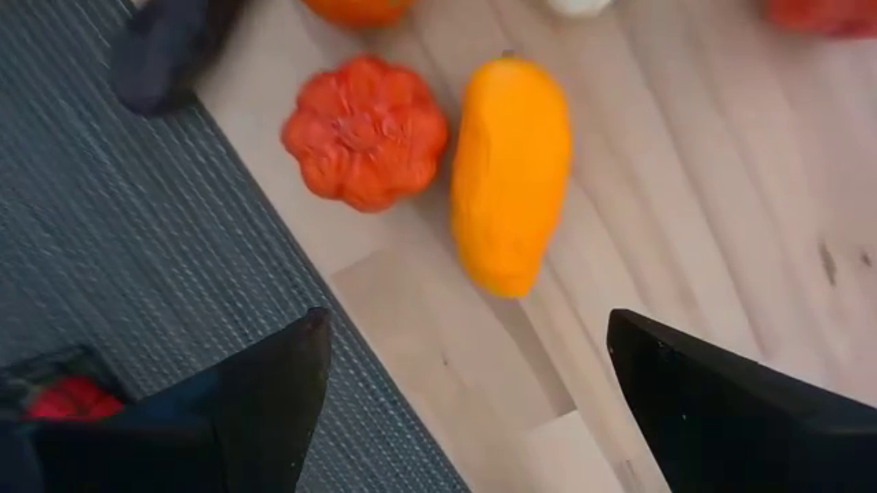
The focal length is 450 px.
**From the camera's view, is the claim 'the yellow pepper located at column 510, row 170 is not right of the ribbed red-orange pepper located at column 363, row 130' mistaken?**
yes

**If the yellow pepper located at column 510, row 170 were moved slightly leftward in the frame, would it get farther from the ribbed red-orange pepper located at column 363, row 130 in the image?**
no

